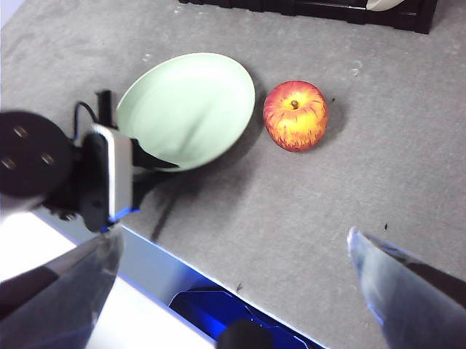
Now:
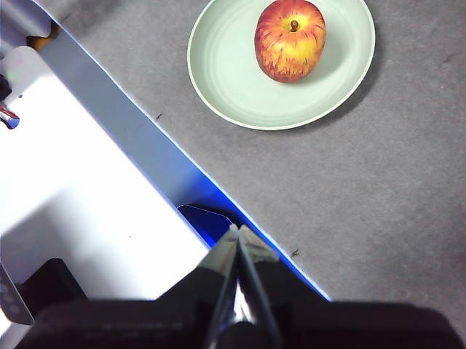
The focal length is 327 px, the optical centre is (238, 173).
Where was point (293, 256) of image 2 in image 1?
[238, 290]
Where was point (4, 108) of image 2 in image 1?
out of view
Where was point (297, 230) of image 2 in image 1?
[236, 266]
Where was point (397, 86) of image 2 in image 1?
hidden
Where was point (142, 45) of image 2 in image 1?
hidden
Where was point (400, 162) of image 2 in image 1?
[301, 182]
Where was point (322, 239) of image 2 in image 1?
[258, 267]
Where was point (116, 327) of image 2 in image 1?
on the gripper
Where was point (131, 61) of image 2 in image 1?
hidden
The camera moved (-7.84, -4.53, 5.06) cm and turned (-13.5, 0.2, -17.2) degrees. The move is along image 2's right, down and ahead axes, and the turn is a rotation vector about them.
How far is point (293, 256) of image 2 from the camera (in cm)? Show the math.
In image 1: (238, 290)
Lens distortion: small
With the camera's turn undone = (238, 290) rotated by (13.5, -0.2, 17.2) degrees = (215, 205)
Shift in x = 215 - 293 = -78 px
Pixels from centre = 215 - 238 = -23 px
Depth = (focal length · move right - pixels from centre · move ahead) / shift = (327 · (-7.84) - (-23) · 5.06) / (-78) = (-2563.68 - (-116.38)) / (-78) = -2447.3 / (-78) = 31.4 cm
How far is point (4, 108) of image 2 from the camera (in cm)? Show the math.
In image 1: out of view, so can't triangulate
Depth ≈ 44.7 cm
